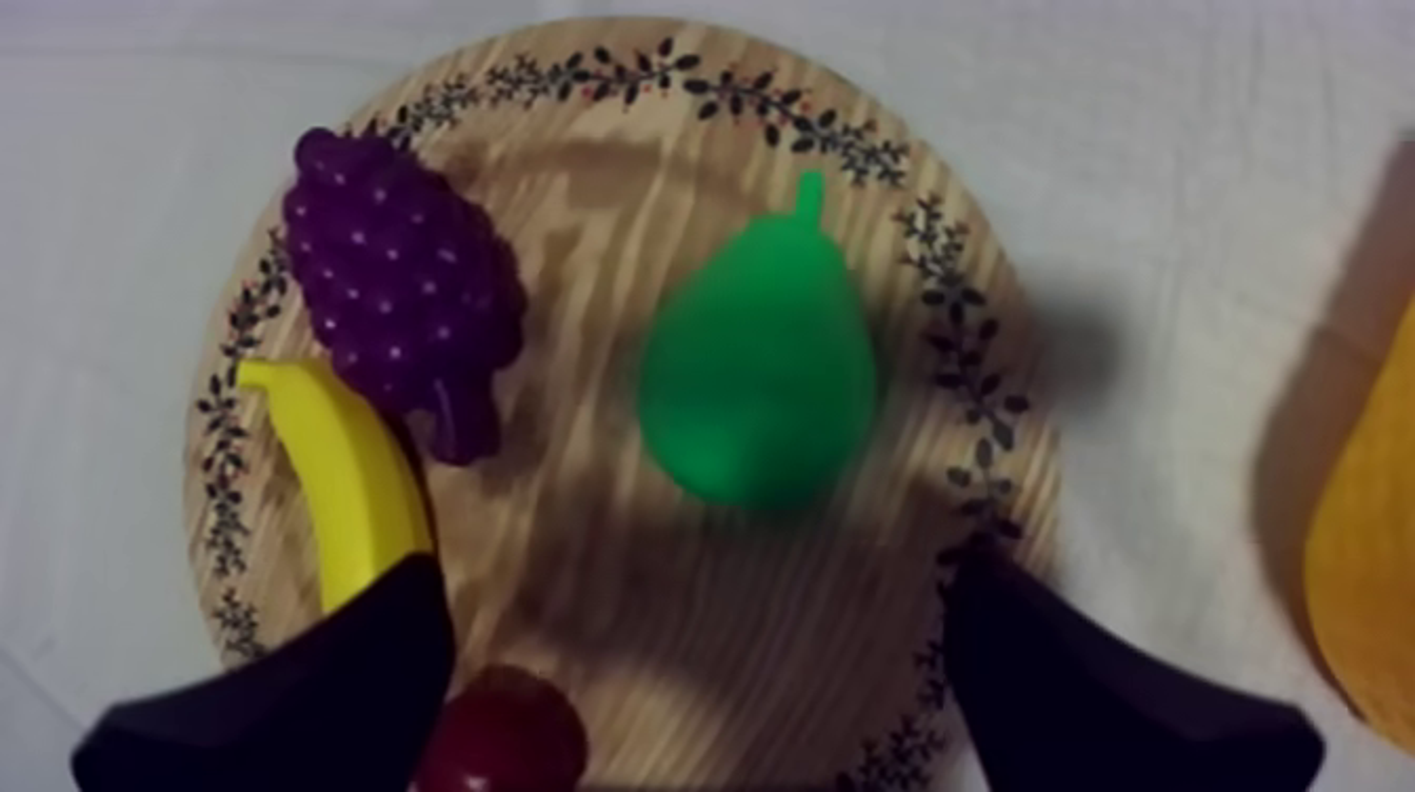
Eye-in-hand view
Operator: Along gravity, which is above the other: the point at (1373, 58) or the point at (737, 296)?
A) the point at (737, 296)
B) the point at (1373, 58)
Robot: A
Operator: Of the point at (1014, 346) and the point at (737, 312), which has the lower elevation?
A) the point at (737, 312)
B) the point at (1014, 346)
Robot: B
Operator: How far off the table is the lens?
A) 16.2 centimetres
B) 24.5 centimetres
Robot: B
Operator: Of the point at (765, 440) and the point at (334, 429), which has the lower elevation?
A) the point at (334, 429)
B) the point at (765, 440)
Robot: A
